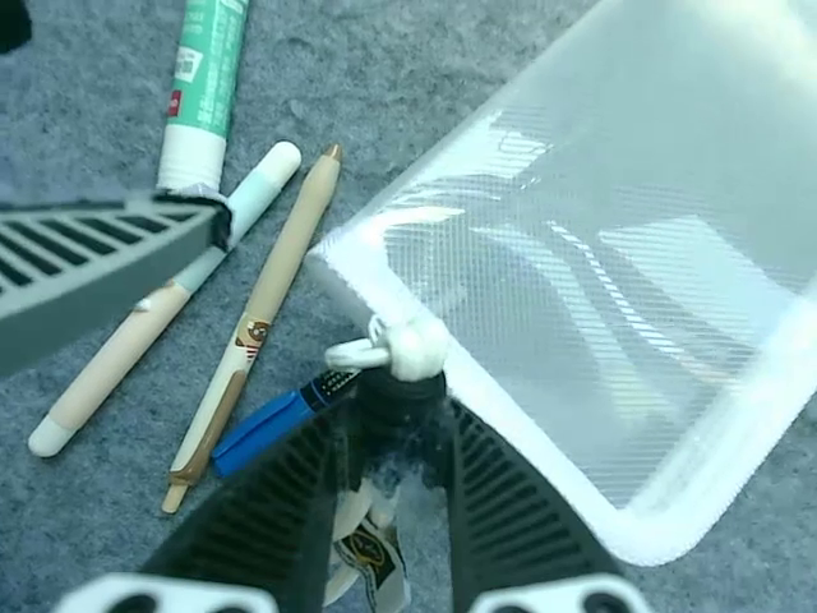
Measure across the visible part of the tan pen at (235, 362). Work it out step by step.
Real size ~ 14.4 cm
Opposite edges: (167, 511), (337, 145)
Apparent size = sqrt((337 - 167)**2 + (511 - 145)**2) = 404 px
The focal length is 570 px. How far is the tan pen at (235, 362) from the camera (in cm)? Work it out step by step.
Distance = focal length * real size / apparent size = 570 * 14.4 / 404 = 20.3 cm
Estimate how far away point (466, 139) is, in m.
0.213
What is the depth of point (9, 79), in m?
0.211
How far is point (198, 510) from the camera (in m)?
0.090
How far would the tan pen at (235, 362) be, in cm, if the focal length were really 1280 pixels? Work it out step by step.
Distance = focal length * real size / apparent size = 1280 * 14.4 / 404 = 45.6 cm
